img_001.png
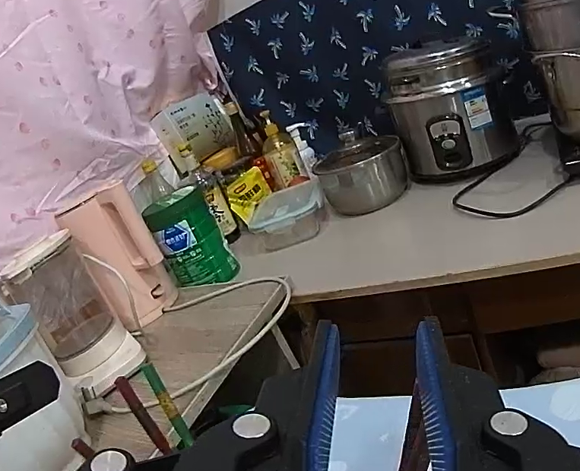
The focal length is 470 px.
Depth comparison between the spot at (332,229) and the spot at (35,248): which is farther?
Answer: The spot at (332,229).
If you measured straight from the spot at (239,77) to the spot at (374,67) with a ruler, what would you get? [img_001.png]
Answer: 39.9 cm.
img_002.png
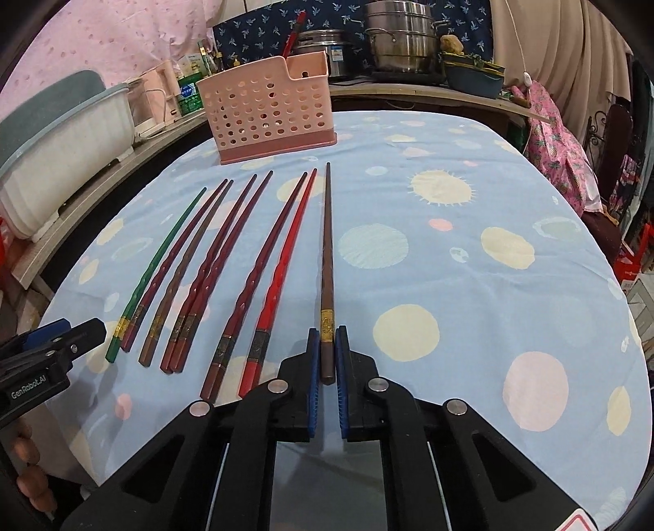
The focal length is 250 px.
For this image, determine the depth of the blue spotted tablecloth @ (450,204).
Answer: 19.5 cm.
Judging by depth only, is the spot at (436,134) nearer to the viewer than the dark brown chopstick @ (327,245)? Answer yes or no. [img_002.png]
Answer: No.
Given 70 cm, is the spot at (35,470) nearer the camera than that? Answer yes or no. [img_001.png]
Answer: Yes.
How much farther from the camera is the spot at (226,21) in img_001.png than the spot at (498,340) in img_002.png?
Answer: 109.4 cm.
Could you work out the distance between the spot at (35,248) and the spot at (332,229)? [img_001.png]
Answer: 54.0 cm.
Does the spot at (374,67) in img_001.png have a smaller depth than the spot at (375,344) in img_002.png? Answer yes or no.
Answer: No.
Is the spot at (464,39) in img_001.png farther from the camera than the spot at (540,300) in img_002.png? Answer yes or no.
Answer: Yes.
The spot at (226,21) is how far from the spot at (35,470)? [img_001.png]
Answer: 115.2 cm.
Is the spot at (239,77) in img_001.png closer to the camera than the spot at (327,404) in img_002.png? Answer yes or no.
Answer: No.
